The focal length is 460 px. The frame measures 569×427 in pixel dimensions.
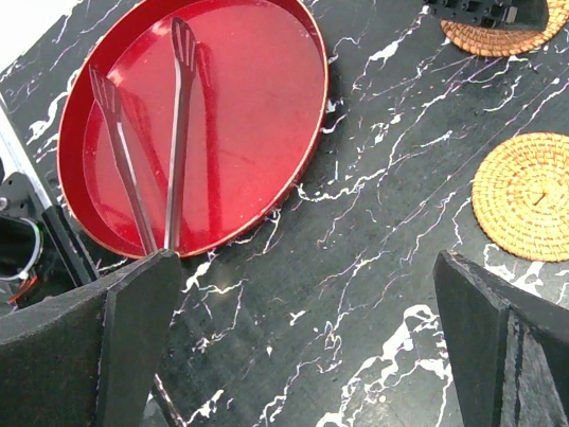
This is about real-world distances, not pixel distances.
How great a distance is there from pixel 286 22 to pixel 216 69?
3.35 inches

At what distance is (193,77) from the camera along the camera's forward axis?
471mm

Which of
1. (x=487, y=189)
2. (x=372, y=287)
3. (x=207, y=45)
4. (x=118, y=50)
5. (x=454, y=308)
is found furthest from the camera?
(x=118, y=50)

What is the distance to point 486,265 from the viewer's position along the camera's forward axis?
0.325 metres

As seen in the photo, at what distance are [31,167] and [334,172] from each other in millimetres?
369

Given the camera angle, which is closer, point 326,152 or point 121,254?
point 326,152

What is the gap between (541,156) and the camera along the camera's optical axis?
32.2cm

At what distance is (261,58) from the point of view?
0.455 metres

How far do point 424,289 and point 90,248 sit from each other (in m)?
0.335

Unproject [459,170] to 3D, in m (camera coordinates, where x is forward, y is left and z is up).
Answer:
(0.351, -0.138, 0.034)

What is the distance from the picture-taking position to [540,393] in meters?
0.074

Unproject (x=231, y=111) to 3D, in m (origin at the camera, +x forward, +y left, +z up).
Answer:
(0.453, 0.051, 0.099)

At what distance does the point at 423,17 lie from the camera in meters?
0.398

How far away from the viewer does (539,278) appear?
0.308 metres

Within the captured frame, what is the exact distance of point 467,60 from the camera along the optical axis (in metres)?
0.370

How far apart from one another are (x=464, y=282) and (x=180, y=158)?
34.6 cm

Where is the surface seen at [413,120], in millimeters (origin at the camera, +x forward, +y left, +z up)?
(377, -109, 78)

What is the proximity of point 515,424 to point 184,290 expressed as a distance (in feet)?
1.201

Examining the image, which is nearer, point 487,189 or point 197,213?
point 487,189

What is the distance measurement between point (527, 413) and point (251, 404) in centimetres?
32.2

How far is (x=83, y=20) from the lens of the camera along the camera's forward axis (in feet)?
1.926

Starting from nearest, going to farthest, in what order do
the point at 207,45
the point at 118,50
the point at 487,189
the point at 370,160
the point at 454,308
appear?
the point at 454,308 → the point at 487,189 → the point at 370,160 → the point at 207,45 → the point at 118,50
